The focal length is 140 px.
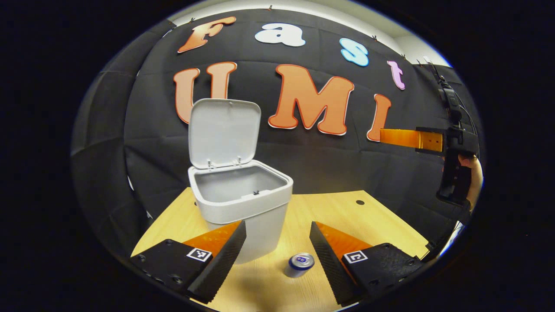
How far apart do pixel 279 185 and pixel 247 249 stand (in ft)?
0.730

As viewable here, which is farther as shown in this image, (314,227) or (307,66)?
(307,66)

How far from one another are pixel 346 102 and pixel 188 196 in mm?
993

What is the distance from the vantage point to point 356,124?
0.611 metres

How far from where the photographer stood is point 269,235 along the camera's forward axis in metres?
0.318

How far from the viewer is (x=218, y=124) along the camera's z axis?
0.343m

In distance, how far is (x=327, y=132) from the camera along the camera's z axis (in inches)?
23.92

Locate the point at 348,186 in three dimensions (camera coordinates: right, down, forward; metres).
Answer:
(0.458, 0.202, 0.796)

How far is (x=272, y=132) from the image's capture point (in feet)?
1.923

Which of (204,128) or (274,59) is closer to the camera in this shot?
(204,128)

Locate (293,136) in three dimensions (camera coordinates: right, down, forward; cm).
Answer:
(7.0, -11.4, 60.5)

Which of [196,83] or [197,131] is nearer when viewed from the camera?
[197,131]

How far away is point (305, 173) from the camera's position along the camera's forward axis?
703mm

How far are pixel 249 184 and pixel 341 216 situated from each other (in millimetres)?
477

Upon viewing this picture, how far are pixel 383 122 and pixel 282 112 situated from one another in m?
0.604

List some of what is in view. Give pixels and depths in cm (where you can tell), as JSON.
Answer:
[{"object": "pop can", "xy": [298, 264]}, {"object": "desk", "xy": [347, 212], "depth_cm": 61.0}, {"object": "garbage bin", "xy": [243, 203], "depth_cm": 22.7}]

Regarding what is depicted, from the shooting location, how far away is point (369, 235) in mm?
420

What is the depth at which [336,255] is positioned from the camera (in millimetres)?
70
